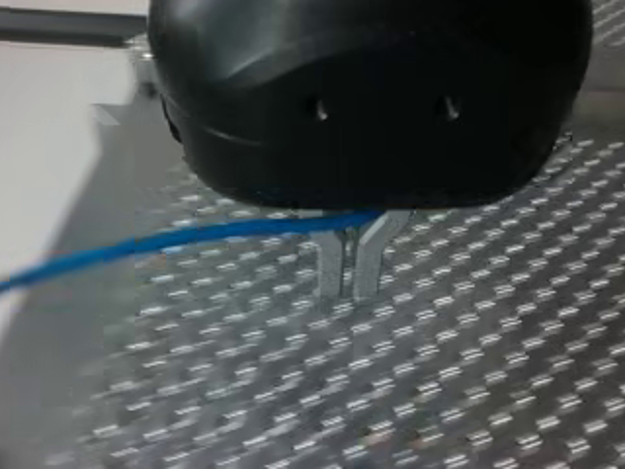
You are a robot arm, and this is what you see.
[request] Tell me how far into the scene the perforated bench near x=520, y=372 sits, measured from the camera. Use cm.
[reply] Roughly 26.6 cm.
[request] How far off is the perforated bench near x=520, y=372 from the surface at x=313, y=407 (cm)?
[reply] Roughly 9.5 cm.
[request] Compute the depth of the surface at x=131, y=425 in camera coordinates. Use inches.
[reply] Roughly 9.4 in.
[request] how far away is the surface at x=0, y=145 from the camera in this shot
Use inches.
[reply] Roughly 15.7 in.
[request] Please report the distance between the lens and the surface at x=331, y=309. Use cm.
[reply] Roughly 28.6 cm.
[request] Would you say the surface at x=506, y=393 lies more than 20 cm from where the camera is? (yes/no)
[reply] Yes.
